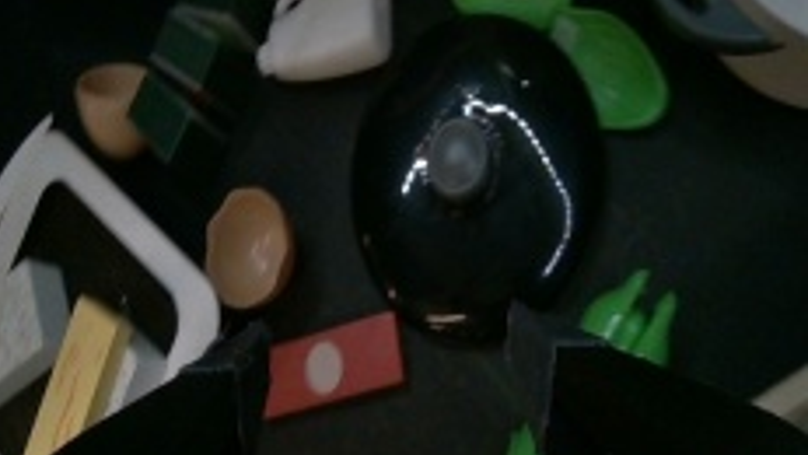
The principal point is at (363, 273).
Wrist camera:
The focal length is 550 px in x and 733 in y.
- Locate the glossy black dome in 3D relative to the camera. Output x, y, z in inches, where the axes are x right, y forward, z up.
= (1.8, 8.8, 1.0)
